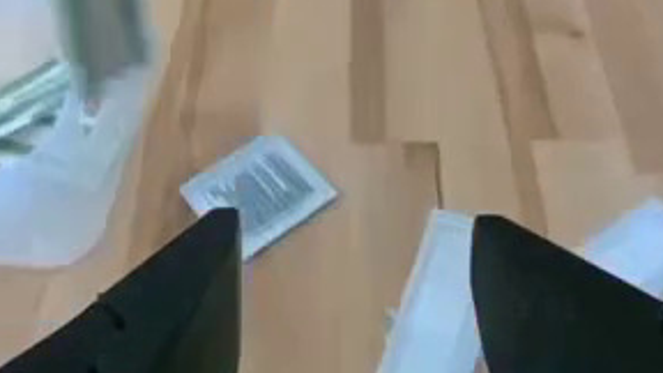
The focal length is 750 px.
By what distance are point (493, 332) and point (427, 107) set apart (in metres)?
0.28

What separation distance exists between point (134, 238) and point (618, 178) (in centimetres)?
22.1

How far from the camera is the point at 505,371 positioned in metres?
0.10

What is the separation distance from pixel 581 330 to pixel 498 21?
356 millimetres

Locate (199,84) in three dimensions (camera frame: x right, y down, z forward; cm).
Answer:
(-7.2, -5.5, 39.5)

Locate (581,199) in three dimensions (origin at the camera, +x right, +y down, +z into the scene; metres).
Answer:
(0.111, 0.005, 0.339)

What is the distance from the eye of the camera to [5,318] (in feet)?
1.05

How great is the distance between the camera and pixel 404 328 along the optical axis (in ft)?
1.01

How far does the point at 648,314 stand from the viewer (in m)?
0.08

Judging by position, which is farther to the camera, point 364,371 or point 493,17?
point 493,17

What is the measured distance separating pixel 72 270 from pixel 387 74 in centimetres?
18.3

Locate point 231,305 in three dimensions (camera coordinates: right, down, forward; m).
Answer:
(-0.012, 0.014, 0.093)

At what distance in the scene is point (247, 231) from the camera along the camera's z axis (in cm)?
33.7

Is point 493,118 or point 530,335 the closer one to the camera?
point 530,335

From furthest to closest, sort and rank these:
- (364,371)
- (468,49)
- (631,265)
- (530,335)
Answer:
(468,49)
(631,265)
(364,371)
(530,335)

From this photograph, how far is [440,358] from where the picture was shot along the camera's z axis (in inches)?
11.77

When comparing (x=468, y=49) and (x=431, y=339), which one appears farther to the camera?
(x=468, y=49)

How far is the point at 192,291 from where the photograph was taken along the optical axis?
0.260 feet

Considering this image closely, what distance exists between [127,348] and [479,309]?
0.05 m

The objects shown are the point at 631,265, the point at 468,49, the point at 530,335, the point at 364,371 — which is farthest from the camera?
the point at 468,49

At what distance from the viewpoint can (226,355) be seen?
0.303 feet

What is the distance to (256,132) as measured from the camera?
37.3 cm

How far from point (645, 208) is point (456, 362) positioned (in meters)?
0.11
